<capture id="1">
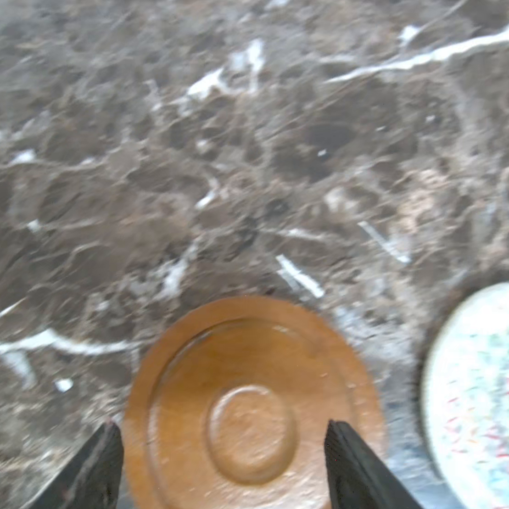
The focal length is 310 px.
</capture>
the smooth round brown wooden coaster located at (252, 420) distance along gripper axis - 2.8 centimeters.
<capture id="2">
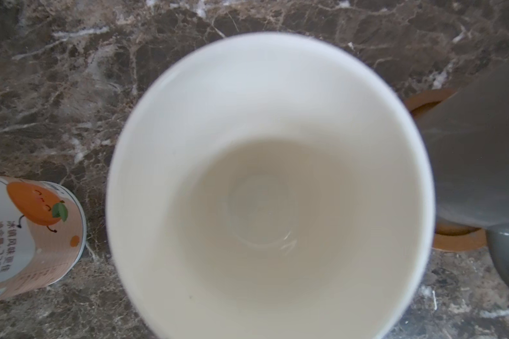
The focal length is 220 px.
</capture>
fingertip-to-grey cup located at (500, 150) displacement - Right: 9.8 centimeters; up: 6.4 centimeters; forward: 2.1 centimeters.
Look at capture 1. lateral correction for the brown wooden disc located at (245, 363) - Right: 1.0 centimeters.
